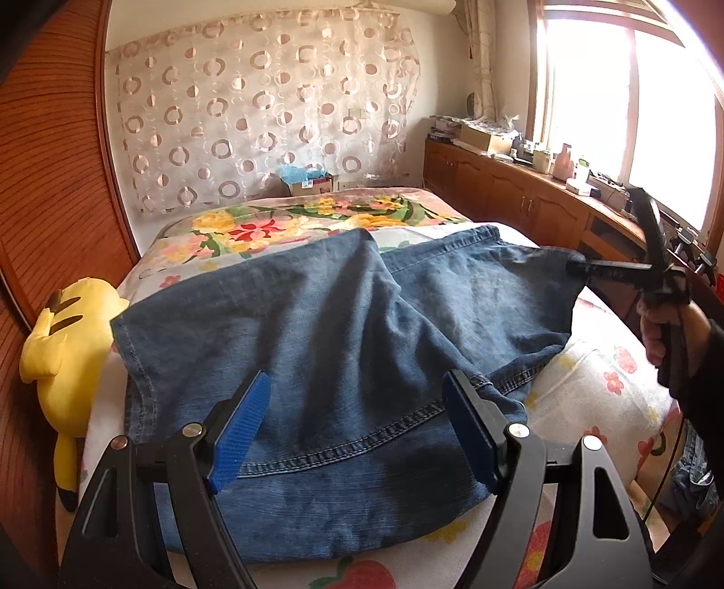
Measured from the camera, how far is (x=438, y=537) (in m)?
0.129

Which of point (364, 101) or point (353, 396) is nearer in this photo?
point (353, 396)

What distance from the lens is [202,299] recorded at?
0.213 meters

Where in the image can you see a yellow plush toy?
[68, 362]

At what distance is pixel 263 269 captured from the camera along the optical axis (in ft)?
0.778

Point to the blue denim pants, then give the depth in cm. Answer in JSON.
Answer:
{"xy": [316, 362], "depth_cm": 20.2}

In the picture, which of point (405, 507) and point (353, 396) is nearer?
point (405, 507)

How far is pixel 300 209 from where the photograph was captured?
1.263m

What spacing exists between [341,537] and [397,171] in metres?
2.341

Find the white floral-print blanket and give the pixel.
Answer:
(602, 389)

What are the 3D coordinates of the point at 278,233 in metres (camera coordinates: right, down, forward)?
(-0.306, -0.292, 1.073)

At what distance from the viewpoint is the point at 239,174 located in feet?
5.773

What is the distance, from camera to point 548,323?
268mm

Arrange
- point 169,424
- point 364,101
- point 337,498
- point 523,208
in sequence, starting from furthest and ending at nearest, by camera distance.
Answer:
point 364,101 → point 523,208 → point 169,424 → point 337,498

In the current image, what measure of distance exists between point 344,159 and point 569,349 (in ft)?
6.785

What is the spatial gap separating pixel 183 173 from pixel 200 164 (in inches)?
5.66

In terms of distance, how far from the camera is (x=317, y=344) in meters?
0.212

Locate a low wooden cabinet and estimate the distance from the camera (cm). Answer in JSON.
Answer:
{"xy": [520, 199], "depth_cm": 135.8}

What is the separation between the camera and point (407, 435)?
0.164m

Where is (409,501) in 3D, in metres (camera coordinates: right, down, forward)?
(0.032, 0.115, 0.134)

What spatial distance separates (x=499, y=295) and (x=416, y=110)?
2.186 meters
